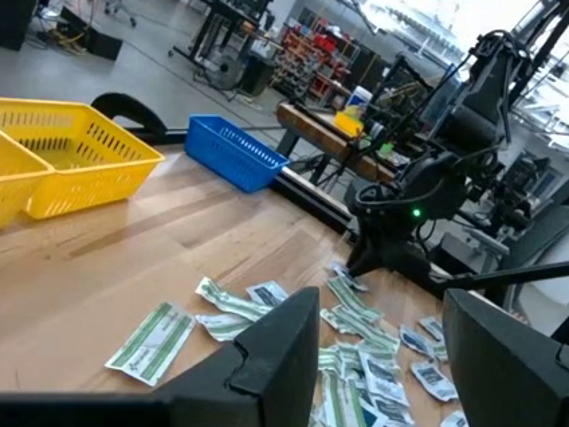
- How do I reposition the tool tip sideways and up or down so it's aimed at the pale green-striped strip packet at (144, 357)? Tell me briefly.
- 149 mm left and 127 mm down in the gripper frame.
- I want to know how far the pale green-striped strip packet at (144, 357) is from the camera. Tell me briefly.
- Maybe 302 mm.
